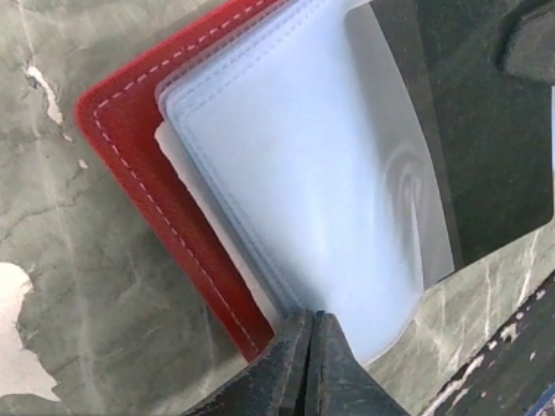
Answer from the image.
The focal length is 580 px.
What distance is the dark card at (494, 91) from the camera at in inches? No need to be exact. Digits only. 6
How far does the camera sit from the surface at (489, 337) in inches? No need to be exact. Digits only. 8
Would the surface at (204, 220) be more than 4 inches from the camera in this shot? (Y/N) Y
